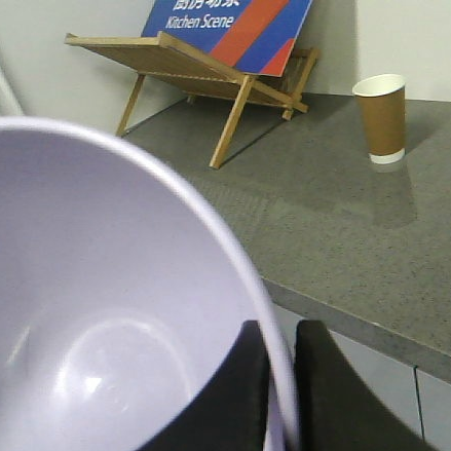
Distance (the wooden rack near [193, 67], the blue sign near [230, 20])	16.5 centimetres
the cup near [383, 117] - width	7.2 centimetres
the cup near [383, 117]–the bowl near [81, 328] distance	74.3 centimetres
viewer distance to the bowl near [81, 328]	16.4 centimetres
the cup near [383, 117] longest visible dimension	15.3 centimetres
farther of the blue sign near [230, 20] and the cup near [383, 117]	the blue sign
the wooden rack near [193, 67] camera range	102.7 centimetres
